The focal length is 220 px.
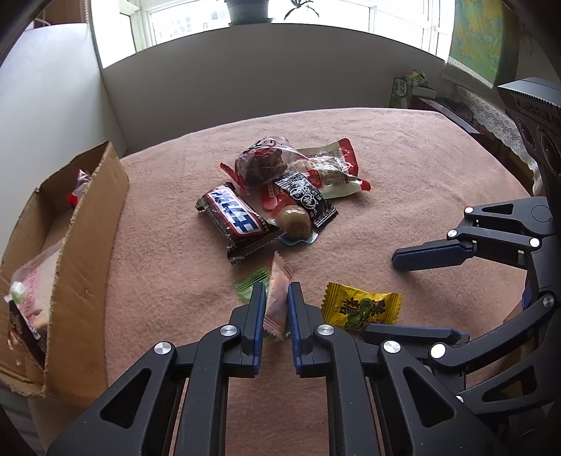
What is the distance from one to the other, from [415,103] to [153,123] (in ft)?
3.280

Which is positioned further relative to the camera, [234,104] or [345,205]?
[234,104]

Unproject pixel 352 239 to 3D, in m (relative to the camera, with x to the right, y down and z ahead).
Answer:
(0.056, 0.005, 0.154)

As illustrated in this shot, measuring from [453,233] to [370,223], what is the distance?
70 mm

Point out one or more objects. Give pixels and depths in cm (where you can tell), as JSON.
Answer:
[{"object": "pink candy", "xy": [277, 298], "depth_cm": 11.0}, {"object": "cardboard box", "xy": [81, 253]}]

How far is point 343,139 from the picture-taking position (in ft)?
0.668

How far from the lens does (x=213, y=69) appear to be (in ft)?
1.660

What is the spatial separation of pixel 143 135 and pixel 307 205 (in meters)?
0.709

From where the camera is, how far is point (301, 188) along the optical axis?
0.166m

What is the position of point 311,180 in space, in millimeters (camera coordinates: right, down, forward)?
(31, -46, 184)

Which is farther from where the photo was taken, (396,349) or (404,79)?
(404,79)

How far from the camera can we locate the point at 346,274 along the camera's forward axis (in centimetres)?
13.6

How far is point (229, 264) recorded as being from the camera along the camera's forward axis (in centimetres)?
14.6

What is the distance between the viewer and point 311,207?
160 millimetres

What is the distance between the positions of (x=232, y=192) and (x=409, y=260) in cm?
14.0

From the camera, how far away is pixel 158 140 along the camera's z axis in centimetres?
61.7

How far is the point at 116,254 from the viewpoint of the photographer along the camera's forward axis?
15.5 centimetres

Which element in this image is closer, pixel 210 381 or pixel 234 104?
pixel 210 381
